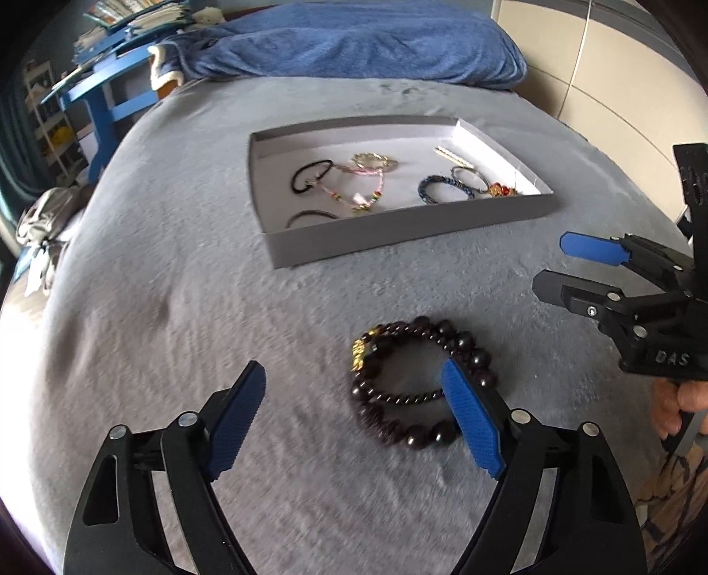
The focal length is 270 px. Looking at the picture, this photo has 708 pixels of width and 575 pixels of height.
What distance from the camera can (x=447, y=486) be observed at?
111 millimetres

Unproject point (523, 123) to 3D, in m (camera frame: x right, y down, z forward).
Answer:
(0.446, -0.446, 0.512)

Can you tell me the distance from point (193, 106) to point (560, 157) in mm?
820

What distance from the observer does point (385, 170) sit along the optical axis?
0.27 m

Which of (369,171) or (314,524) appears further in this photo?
(369,171)

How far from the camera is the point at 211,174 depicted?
0.27 meters

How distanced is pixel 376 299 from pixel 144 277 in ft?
0.62

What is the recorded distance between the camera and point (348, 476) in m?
0.12

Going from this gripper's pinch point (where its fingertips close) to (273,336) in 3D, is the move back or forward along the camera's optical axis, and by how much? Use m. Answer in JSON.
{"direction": "forward", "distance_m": 0.032}

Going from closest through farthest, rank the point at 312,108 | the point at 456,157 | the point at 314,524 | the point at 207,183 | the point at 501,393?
the point at 314,524, the point at 501,393, the point at 207,183, the point at 456,157, the point at 312,108

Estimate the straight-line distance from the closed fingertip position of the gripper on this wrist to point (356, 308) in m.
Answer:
0.05

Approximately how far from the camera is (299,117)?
0.38 metres

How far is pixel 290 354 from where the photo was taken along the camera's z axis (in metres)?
0.16

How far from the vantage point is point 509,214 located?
226mm

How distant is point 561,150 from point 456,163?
1.351ft

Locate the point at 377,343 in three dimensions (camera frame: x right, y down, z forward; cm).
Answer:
(1.3, 3.0, 15.5)

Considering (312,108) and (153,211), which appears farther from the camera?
(312,108)

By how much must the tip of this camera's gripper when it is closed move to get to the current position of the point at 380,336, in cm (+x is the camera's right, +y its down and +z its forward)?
(1.5, -0.9, 2.6)

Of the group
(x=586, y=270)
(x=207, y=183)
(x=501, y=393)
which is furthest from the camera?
(x=207, y=183)

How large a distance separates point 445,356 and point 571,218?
28.6 cm

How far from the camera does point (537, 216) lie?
247 mm

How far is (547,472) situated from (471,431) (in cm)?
10.3

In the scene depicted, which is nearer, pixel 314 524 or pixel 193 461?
pixel 193 461

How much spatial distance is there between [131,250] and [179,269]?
0.231 feet

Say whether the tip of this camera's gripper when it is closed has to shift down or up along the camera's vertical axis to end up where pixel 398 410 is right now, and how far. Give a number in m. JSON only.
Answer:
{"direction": "down", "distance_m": 0.030}

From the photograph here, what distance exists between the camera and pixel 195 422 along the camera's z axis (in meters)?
0.07

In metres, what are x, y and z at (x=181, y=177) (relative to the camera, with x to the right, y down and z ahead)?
(-0.211, -0.141, 0.263)
